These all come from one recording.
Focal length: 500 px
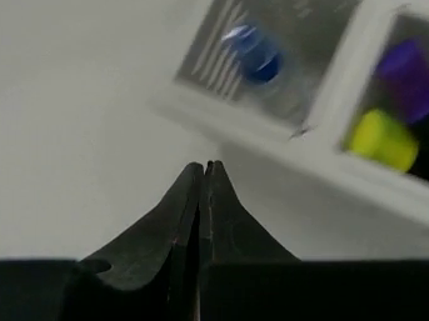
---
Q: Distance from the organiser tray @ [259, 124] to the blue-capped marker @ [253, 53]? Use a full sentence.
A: The direct distance between the blue-capped marker @ [253, 53] and the organiser tray @ [259, 124] works out to 3.5 centimeters.
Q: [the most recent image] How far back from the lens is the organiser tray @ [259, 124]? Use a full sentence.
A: The camera is separated from the organiser tray @ [259, 124] by 24.0 centimeters.
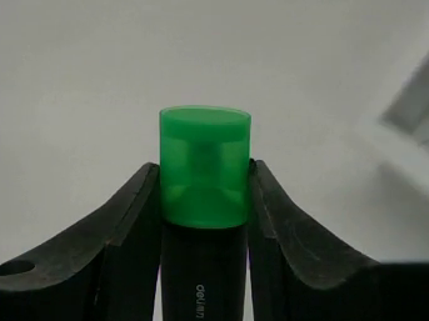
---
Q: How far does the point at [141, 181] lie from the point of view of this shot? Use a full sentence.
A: By my estimate, the point at [141, 181] is 12.5 centimeters from the camera.
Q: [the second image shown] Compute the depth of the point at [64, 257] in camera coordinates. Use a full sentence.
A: The point at [64, 257] has a depth from the camera of 8.1 centimeters.
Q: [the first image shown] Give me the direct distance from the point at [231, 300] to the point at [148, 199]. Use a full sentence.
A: From the point at [231, 300] to the point at [148, 199] it is 36.8 centimeters.
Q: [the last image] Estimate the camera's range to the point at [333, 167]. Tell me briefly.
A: The depth of the point at [333, 167] is 39.0 centimeters.
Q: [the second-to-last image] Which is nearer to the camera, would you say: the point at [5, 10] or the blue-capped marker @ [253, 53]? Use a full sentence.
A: For the point at [5, 10] versus the blue-capped marker @ [253, 53], closer to the camera is the blue-capped marker @ [253, 53].
